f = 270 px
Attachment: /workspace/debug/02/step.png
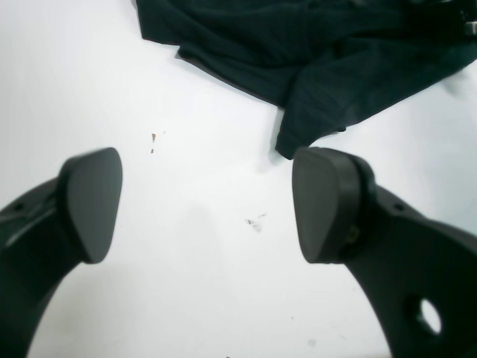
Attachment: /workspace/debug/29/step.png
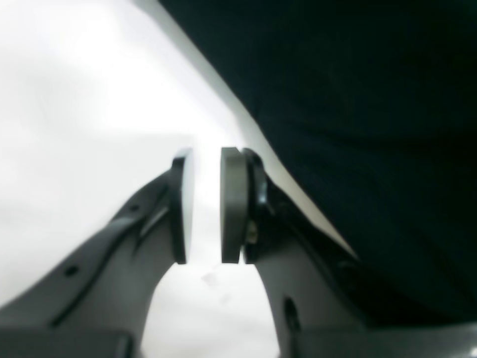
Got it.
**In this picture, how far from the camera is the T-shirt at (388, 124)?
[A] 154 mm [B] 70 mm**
A

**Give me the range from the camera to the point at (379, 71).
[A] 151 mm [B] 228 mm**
A

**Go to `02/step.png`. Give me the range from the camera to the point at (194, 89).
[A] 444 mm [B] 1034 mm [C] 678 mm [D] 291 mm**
D

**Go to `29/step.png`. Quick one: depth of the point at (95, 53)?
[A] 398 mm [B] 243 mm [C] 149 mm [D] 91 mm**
C

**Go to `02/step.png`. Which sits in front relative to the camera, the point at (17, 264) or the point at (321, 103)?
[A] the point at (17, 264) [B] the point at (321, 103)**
A

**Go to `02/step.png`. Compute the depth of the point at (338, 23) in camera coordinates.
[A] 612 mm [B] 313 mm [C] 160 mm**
B

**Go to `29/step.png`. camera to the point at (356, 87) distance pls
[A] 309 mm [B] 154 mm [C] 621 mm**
B

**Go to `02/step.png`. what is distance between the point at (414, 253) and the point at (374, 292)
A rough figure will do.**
18 mm.

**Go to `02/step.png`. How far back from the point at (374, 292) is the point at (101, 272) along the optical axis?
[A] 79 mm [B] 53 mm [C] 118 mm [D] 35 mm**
C

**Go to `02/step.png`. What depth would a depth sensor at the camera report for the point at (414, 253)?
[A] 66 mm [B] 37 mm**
A

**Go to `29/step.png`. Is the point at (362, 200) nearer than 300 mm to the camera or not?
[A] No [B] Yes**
B

